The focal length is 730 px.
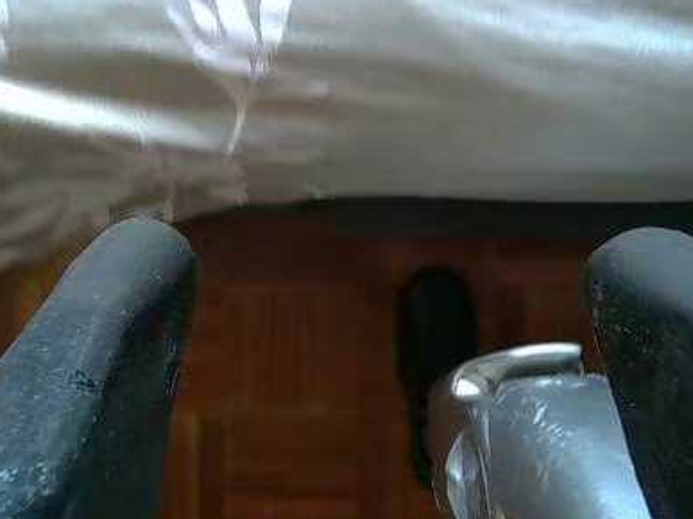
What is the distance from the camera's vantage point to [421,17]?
260 millimetres

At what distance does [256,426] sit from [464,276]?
10.38 inches

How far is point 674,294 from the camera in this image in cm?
8.1

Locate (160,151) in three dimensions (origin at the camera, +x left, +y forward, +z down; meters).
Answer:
(0.085, 0.325, -0.050)

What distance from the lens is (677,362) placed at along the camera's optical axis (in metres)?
0.080

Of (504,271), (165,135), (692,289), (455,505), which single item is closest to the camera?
(692,289)

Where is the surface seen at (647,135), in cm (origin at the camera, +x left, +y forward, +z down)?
(-12.1, 28.9, -5.0)

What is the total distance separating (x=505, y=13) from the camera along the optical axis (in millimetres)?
257

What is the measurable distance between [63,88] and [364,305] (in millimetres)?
464

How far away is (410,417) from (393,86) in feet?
1.651

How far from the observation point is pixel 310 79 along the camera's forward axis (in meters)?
0.282

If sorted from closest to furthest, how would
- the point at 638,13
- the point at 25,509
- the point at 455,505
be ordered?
the point at 25,509, the point at 638,13, the point at 455,505

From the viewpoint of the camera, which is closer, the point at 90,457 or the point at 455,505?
the point at 90,457

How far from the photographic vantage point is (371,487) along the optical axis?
0.744 metres

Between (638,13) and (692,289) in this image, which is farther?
(638,13)

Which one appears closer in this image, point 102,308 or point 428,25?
point 102,308

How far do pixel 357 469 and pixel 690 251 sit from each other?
68.9cm

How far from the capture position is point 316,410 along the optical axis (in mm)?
744

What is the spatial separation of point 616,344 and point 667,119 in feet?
0.701

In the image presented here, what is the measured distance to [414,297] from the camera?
2.341 ft

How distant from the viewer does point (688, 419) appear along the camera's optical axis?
7.9 centimetres

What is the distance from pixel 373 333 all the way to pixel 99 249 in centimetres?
64.6

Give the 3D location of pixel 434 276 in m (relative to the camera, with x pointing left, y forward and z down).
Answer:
(-0.086, 0.715, 0.016)
